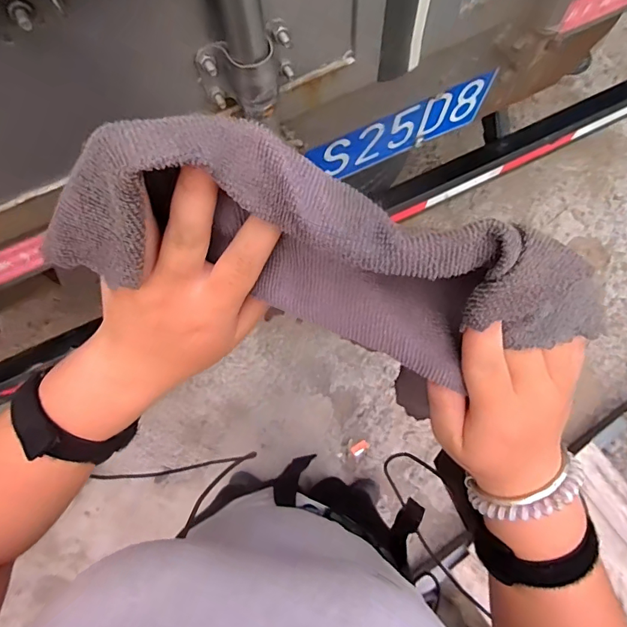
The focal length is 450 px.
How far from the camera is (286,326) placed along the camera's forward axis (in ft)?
4.971

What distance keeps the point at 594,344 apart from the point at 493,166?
2.742 feet

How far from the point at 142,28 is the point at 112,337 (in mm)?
249

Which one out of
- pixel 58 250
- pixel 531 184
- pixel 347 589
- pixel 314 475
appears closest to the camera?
pixel 58 250

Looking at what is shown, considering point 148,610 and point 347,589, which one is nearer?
point 148,610

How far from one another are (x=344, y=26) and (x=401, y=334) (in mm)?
348

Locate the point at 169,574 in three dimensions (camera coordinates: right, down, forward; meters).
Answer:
(-0.077, 0.140, 0.241)

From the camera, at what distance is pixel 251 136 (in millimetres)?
164

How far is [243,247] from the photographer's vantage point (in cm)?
19.6

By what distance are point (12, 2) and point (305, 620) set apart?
0.396m

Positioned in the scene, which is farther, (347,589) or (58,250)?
(347,589)

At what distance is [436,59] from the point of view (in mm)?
512

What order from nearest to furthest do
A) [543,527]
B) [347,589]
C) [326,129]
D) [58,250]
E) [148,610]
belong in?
1. [58,250]
2. [148,610]
3. [347,589]
4. [543,527]
5. [326,129]

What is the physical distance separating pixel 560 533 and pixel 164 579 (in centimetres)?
23.2

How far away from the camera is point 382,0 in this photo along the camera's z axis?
407mm

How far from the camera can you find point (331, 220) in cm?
16.6

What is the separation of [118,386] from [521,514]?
0.237 metres

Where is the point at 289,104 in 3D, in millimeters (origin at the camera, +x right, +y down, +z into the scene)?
(-25, -216, 464)

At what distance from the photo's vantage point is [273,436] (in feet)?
4.619

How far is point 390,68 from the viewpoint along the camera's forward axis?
48.1 centimetres

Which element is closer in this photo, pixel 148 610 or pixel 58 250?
pixel 58 250

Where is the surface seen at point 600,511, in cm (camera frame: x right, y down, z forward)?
(82.2, 56.6, 128.4)

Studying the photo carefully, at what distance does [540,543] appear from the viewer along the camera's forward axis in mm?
272
